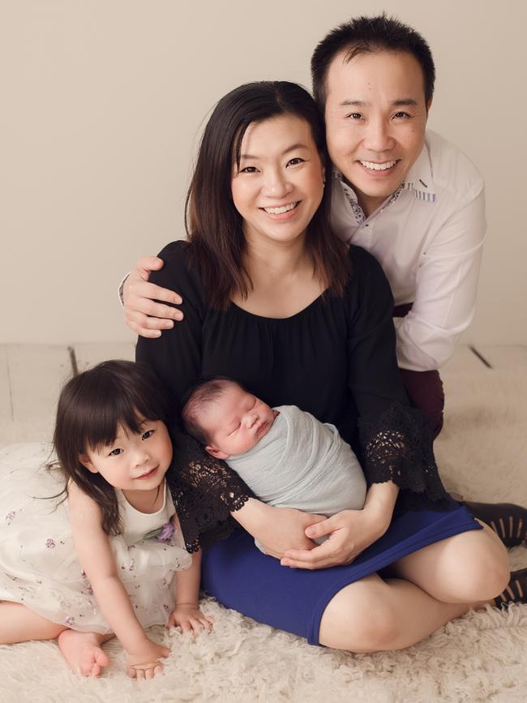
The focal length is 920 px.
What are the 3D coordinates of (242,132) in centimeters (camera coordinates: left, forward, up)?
(4, 164, 39)

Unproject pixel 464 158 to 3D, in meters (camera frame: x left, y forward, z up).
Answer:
(-0.44, 2.00, 0.42)

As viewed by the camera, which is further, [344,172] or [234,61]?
[234,61]

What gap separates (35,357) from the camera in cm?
305

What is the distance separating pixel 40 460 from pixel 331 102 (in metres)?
0.92

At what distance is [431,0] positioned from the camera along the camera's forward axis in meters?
2.92

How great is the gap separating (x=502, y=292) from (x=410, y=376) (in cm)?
129

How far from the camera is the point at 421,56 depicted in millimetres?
1784

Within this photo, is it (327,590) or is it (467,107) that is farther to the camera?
(467,107)

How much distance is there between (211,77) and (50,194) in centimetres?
65

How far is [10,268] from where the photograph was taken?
3100 mm

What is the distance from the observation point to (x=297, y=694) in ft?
5.12

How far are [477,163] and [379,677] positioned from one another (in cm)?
203

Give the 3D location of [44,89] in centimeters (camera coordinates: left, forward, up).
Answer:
(68, 288, 82)

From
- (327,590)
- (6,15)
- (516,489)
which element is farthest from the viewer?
(6,15)

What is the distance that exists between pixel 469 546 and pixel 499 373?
1.41 metres

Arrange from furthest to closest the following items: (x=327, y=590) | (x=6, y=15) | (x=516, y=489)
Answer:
(x=6, y=15) > (x=516, y=489) > (x=327, y=590)

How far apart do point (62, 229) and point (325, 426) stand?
162cm

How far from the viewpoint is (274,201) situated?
1.65m

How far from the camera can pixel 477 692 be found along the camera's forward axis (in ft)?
5.21

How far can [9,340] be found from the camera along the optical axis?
317 centimetres

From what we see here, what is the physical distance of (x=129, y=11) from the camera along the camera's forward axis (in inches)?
111
